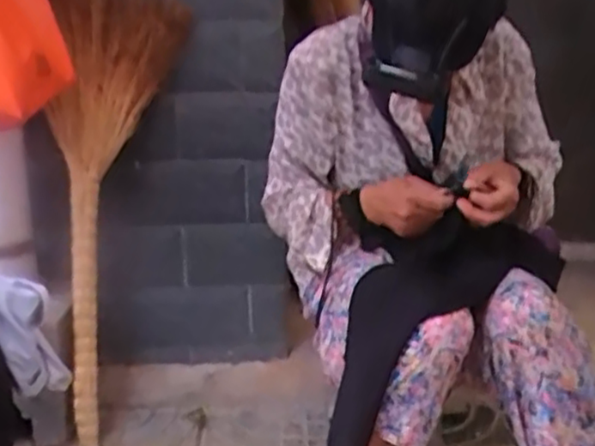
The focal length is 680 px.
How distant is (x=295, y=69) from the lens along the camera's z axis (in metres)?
1.093

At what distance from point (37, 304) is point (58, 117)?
62.9 centimetres

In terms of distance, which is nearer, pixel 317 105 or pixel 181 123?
pixel 317 105

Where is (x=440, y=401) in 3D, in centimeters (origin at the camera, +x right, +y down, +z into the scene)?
(17.0, 21.3, 81.3)

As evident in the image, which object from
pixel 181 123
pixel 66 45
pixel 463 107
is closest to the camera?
pixel 463 107

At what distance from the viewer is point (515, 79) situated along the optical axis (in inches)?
39.32

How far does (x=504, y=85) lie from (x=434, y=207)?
10.07 inches

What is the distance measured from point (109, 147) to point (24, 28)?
31.2cm

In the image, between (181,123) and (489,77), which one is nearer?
(489,77)

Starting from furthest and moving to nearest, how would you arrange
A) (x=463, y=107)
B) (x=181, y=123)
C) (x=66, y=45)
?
(x=181, y=123), (x=66, y=45), (x=463, y=107)

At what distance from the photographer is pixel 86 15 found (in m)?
1.389

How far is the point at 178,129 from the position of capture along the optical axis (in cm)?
148.1

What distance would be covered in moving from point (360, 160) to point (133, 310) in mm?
734

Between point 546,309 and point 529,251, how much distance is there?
0.108 metres

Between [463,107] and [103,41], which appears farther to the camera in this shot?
[103,41]

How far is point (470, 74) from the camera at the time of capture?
1.099 meters

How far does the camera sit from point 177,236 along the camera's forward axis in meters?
1.546

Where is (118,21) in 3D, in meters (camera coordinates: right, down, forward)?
(-0.365, -0.412, 1.391)

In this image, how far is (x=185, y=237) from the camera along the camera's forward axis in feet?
5.066

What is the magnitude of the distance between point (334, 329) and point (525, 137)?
1.414 ft

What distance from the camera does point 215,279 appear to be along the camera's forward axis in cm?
154.9

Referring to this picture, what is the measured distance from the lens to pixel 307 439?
1368mm

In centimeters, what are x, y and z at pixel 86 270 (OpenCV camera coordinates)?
(-41.2, 9.3, 134.9)
